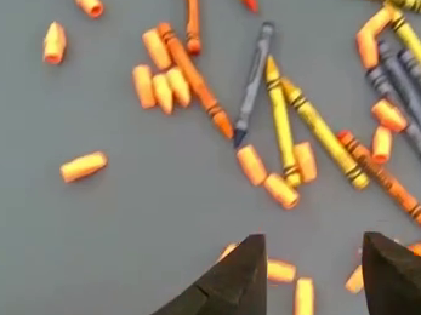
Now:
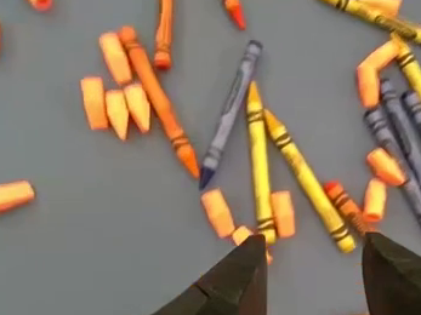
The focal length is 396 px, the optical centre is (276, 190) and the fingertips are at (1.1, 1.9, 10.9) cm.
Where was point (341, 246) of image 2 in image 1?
[355, 184]
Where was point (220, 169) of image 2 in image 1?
[249, 129]
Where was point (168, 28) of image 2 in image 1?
[196, 20]
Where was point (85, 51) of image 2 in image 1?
[132, 45]
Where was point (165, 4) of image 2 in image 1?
[192, 1]
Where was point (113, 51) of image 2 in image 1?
[155, 43]
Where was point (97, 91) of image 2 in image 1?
[146, 77]
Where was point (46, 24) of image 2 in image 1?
[100, 27]
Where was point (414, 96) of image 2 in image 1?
[408, 53]
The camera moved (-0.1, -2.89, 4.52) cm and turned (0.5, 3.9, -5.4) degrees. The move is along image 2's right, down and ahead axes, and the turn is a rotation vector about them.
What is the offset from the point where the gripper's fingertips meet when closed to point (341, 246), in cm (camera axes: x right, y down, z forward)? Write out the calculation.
Match in image 1: (355, 184)
Lens distortion: small
Corrected for the turn = (355, 184) rotated by (-0.5, -3.9, 5.4) degrees = (327, 194)
Disparity in y = 194 − 246 = -52 px
Pixels from centre = 194 − 190 = 4 px
Depth = (focal length × move down − pixels from centre × move ahead) ÷ disparity = (396 × (-2.89) − 4 × 4.52) ÷ (-52) = (-1144.44 − 18.08) ÷ (-52) = -1162.52 ÷ (-52) = 22.4 cm
Right of the camera = (x − centre x) × depth ÷ focal length = (341 − 276) × 22.4 ÷ 396 = 3.7 cm
Down from the camera = (y − centre y) × depth ÷ focal length = (246 − 190) × 22.4 ÷ 396 = 3.2 cm
From the fingertips = (right, down, depth) − fingertips = (3.7, 3.2, 22.4) − (1.1, 1.9, 10.9) = (2.6, 1.3, 11.5) cm
Between the fingers? no
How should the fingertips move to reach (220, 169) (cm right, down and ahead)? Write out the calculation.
Match in image 1: (249, 129)
Lens distortion: small
Corrected for the turn = (249, 129) rotated by (-0.5, -3.9, 5.4) degrees = (228, 129)
Disparity in y = 129 − 169 = -40 px
Pixels from centre = 129 − 190 = -61 px
Depth = (focal length × move down − pixels from centre × move ahead) ÷ disparity = (396 × (-2.89) − (-61) × 4.52) ÷ (-40) = (-1144.44 − (-275.72)) ÷ (-40) = -868.72 ÷ (-40) = 21.7 cm
Right of the camera = (x − centre x) × depth ÷ focal length = (220 − 276) × 21.7 ÷ 396 = -3.1 cm
Down from the camera = (y − centre y) × depth ÷ focal length = (169 − 190) × 21.7 ÷ 396 = -1.2 cm
From the fingertips = (right, down, depth) − fingertips = (-3.1, -1.2, 21.7) − (1.1, 1.9, 10.9) = (-4.2, -3.1, 10.8) cm
Between the fingers? no
